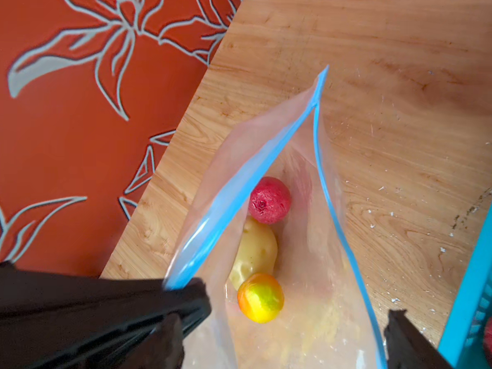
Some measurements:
forward reach from fingertips to the yellow potato (millimetres) = 220
the orange-red fruit at x=261, y=298 L-R distance from jaws (millimetres) = left: 23
